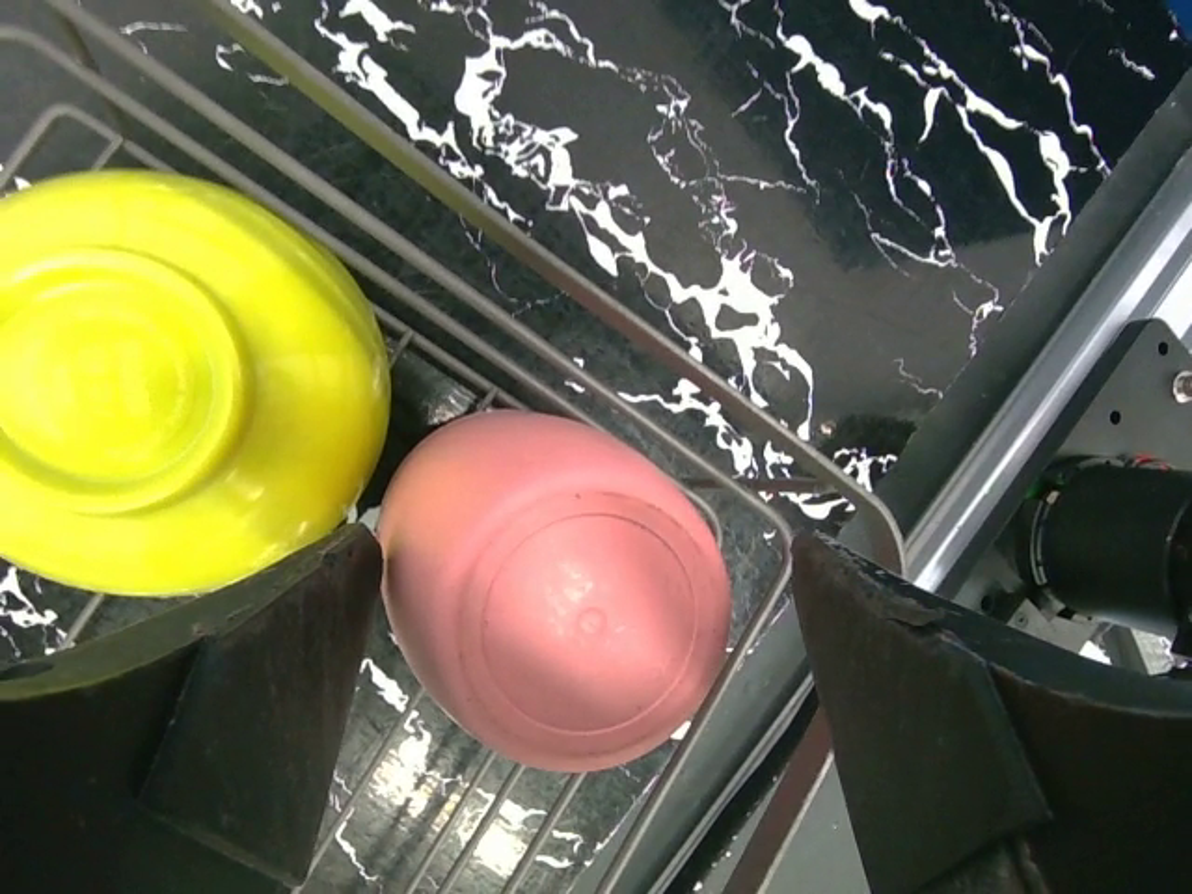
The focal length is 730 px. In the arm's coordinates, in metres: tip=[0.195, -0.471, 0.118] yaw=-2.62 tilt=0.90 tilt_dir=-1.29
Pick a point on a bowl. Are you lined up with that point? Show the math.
Bowl: pixel (555, 578)
Going straight down, the gripper lands at: (589, 548)
Offset right in the picture ≈ -0.015 m
Offset up in the picture ≈ 0.000 m
Picture right, in the arm's axes = (cos(yaw), sin(yaw)) = (cos(-2.62), sin(-2.62)) = (-0.867, -0.498)
Picture up, in the arm's axes = (-sin(yaw), cos(yaw)) = (0.498, -0.867)
Move = offset right × picture right + offset up × picture up = -0.015 × (-0.867, -0.498) + 0.000 × (0.498, -0.867) = (0.013, 0.007) m
New position = tip + move = (0.195, -0.471) + (0.013, 0.007) = (0.208, -0.464) m
Distance to move = √(0.013² + 0.007²) = 0.015 m
Lined up (within 0.02 m)? 0.015 < 0.02, so yes
